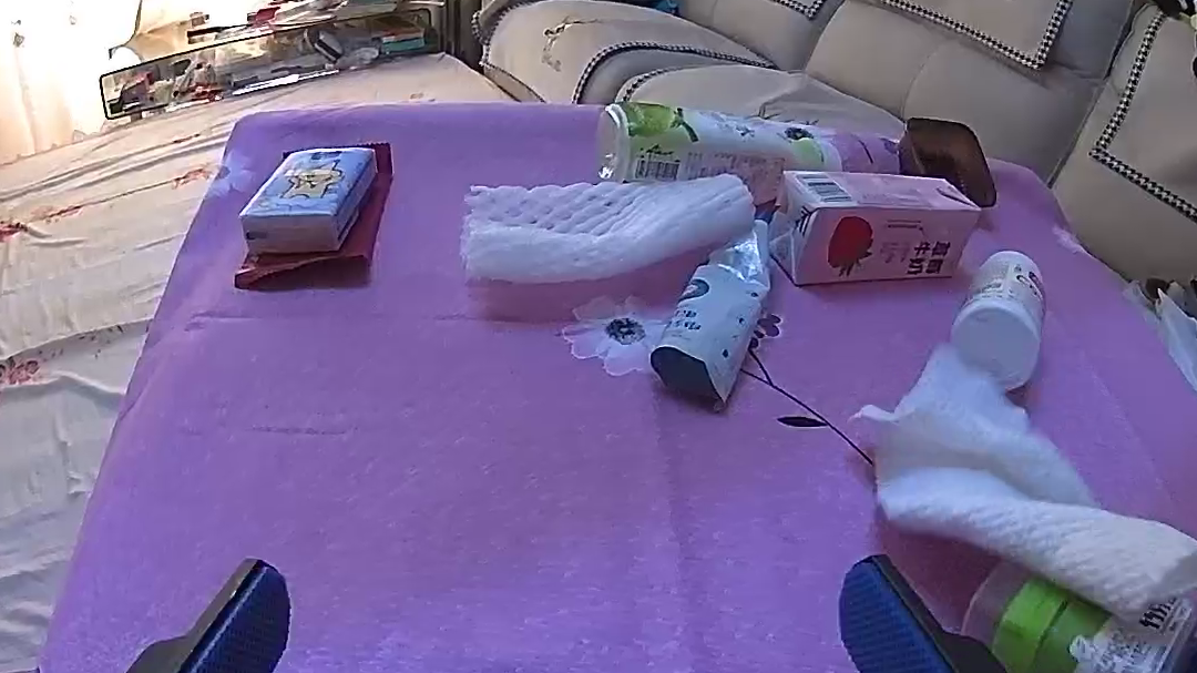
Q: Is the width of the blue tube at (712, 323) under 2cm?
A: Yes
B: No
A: B: No
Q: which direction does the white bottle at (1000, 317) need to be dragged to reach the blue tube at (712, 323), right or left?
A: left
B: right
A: A: left
